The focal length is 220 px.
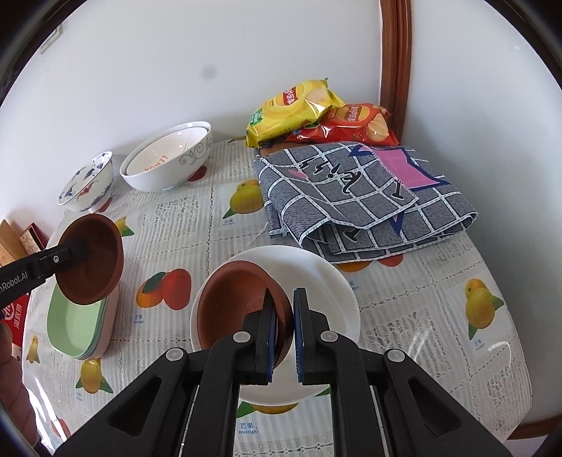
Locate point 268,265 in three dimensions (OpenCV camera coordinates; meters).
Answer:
(-0.014, 0.022, 0.182)

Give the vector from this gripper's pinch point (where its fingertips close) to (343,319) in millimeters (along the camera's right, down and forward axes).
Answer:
(41, 21, 17)

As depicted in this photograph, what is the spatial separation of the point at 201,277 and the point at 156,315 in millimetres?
73

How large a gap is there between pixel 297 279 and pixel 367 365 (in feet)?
0.376

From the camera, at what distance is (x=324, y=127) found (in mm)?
345

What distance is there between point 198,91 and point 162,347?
1.587ft

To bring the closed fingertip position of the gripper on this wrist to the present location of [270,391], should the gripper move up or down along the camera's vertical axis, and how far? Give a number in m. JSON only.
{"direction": "down", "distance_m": 0.064}

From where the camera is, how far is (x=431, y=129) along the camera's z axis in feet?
1.200

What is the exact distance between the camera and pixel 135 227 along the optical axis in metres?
0.296

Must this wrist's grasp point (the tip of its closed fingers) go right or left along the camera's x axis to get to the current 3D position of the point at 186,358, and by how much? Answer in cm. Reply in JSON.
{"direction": "left", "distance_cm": 3.7}

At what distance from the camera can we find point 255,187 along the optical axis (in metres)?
0.314

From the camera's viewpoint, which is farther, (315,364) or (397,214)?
(397,214)

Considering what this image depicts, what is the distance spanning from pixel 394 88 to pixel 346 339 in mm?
590

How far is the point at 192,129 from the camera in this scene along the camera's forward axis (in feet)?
1.284

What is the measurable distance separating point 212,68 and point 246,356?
510 millimetres

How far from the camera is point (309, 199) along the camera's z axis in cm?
20.4

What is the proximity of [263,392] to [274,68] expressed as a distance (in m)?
0.541

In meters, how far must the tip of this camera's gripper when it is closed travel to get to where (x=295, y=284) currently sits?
0.051

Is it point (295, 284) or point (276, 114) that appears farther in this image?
point (276, 114)

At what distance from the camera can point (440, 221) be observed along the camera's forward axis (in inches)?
8.28

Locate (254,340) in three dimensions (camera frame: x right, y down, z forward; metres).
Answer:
(-0.012, 0.039, 0.077)

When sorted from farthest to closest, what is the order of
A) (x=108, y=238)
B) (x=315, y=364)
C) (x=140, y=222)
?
1. (x=140, y=222)
2. (x=108, y=238)
3. (x=315, y=364)

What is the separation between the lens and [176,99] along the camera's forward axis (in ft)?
1.201

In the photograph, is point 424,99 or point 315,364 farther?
point 424,99

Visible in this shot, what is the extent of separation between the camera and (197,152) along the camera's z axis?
0.312 metres

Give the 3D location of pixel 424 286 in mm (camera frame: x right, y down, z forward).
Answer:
(153, 51, 200)

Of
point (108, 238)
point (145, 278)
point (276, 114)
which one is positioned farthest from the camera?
point (276, 114)
